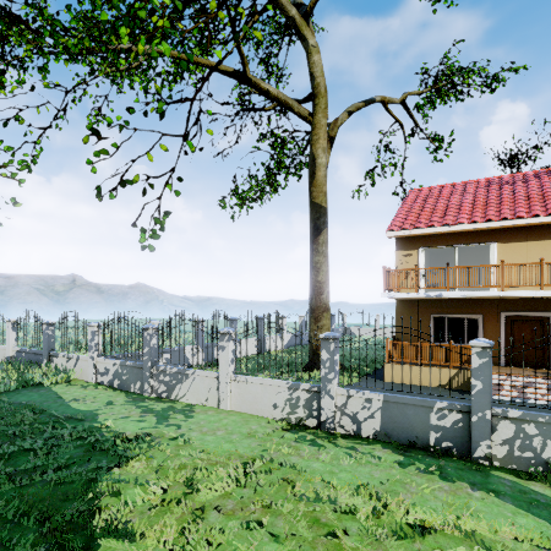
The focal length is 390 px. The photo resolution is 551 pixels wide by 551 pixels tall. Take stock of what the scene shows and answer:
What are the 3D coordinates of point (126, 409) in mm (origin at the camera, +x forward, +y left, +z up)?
(10554, 4288, -3858)

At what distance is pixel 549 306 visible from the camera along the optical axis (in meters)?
16.6

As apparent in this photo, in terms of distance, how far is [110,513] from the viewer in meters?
4.85

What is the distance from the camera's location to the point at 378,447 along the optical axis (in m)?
8.43

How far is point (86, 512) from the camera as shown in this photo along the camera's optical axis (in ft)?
16.0

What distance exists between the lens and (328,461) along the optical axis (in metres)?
7.42

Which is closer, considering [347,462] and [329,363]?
[347,462]

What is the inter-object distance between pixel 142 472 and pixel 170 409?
428 centimetres

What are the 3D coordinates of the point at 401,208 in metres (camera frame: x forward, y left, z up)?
(21.32, -6.28, 3.32)

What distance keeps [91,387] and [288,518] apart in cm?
1070

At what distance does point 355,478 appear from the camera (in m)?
6.75

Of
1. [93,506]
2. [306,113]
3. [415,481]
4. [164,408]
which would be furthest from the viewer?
[306,113]

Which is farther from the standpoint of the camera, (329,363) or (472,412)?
(329,363)

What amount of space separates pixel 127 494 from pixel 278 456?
3.02 m

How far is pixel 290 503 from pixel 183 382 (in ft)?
24.3

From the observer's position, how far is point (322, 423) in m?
9.75

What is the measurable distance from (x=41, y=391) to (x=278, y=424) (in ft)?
28.1

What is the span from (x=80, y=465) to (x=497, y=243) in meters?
17.5

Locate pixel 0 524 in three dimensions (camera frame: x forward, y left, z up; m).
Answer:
(4.67, 3.71, -3.37)

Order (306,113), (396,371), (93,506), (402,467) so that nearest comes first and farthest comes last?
(93,506) < (402,467) < (396,371) < (306,113)

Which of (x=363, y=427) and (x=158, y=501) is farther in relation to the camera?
(x=363, y=427)

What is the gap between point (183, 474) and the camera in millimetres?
6512

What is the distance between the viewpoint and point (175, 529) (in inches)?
180
